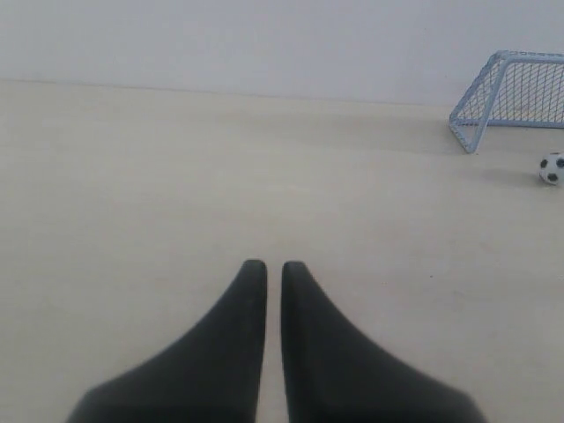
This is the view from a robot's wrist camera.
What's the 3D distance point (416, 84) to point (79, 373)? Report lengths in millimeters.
575 millimeters

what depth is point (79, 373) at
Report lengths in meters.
0.294 meters

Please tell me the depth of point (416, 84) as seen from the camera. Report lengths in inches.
26.0 inches

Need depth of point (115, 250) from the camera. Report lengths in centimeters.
38.8 centimeters

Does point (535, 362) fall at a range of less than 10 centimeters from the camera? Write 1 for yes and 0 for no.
0

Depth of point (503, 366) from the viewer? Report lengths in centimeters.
29.6 centimeters

